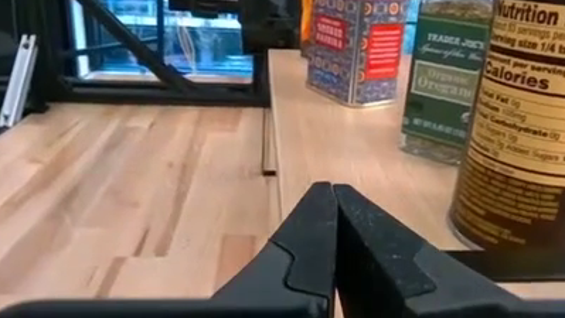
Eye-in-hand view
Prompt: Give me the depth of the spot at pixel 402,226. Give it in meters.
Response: Approx. 0.081 m.

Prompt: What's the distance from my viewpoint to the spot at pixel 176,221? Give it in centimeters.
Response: Approx. 37.7 cm.

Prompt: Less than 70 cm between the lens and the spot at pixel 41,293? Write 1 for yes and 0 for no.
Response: 1

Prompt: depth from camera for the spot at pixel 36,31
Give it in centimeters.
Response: Approx. 69.5 cm.

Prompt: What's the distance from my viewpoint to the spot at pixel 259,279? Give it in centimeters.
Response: Approx. 6.3 cm.

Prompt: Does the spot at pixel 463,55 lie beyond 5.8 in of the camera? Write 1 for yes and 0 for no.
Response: 1

